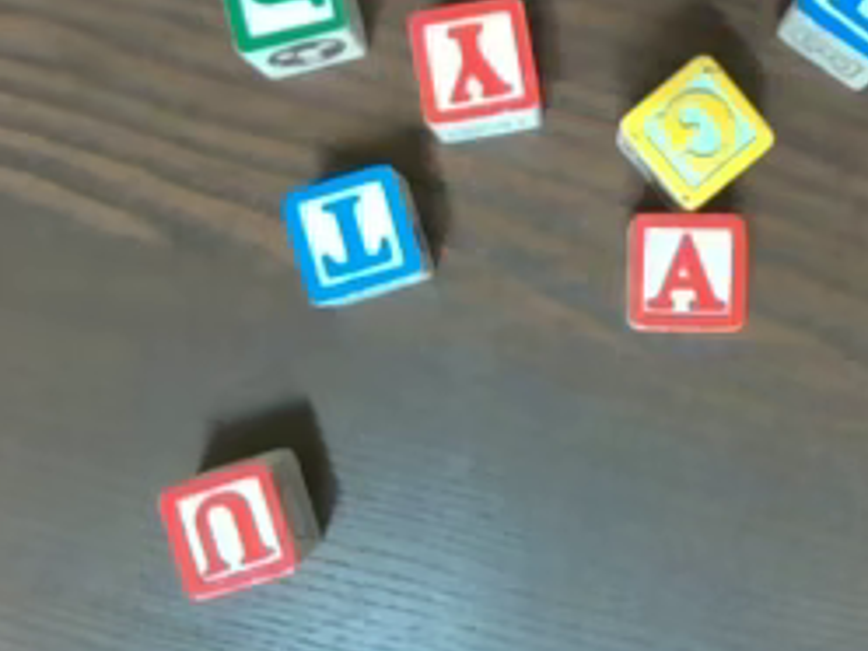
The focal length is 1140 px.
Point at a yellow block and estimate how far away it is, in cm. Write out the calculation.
Position in the image: (694, 131)
Edges: (650, 172), (741, 96)
Span in the image = sqrt((741 - 650)^2 + (172 - 96)^2) = 119 px
Actual span: about 3.1 cm
Distance = focal length * actual span / span in the image = 1140 * 3.1 / 119 = 29.7 cm
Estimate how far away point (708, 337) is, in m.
0.33
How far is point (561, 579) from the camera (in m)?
0.33
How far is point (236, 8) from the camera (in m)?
0.29
